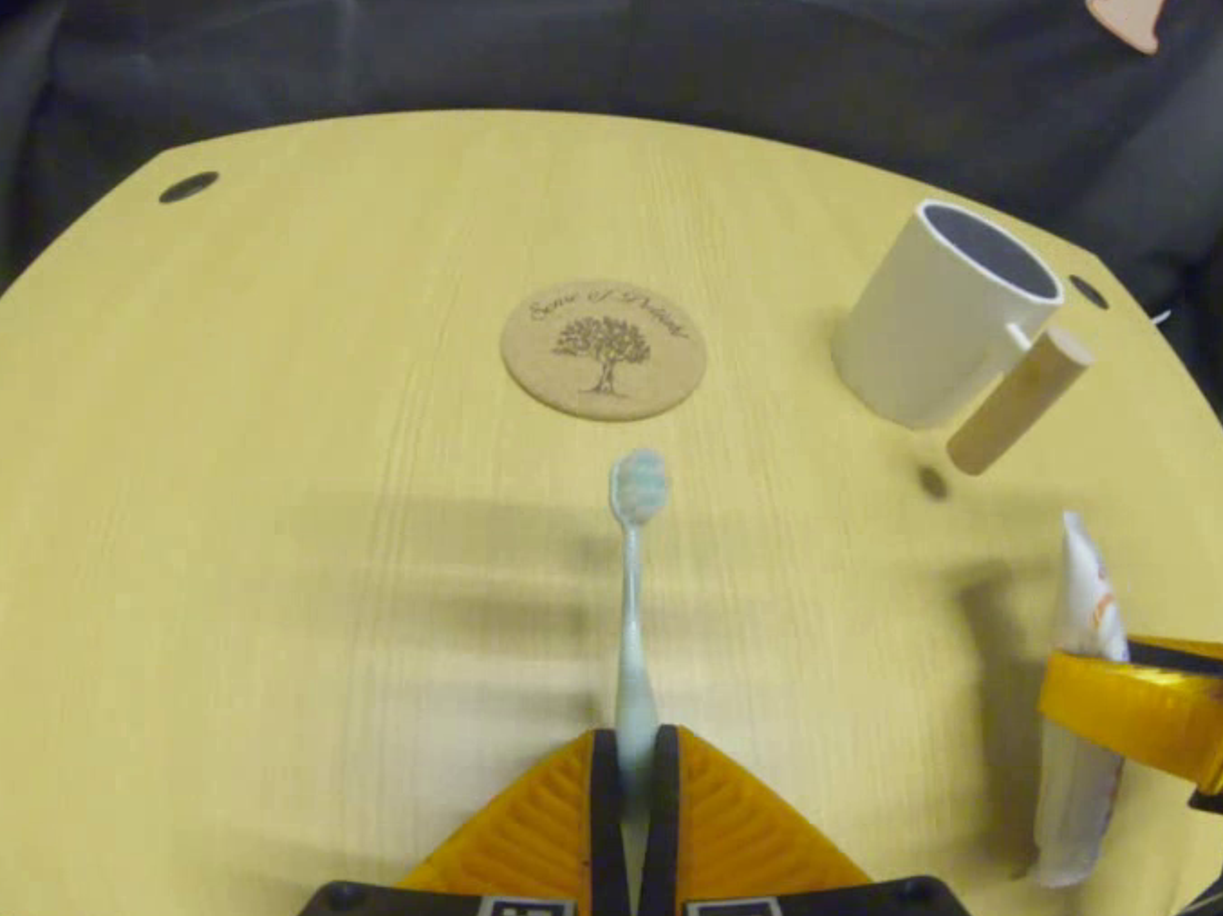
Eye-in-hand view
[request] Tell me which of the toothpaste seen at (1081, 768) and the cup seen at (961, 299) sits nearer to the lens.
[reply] the toothpaste
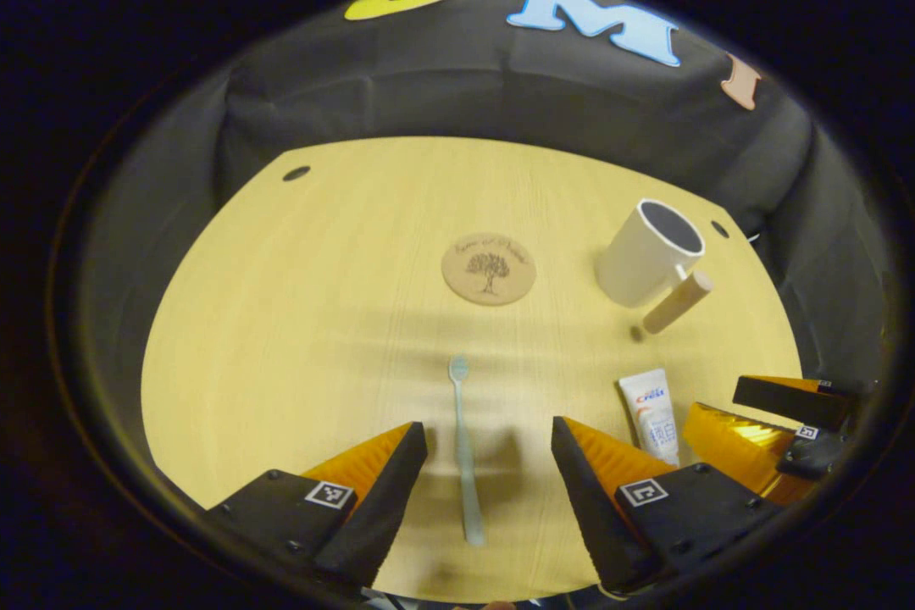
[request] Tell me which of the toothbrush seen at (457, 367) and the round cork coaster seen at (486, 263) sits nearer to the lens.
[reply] the toothbrush
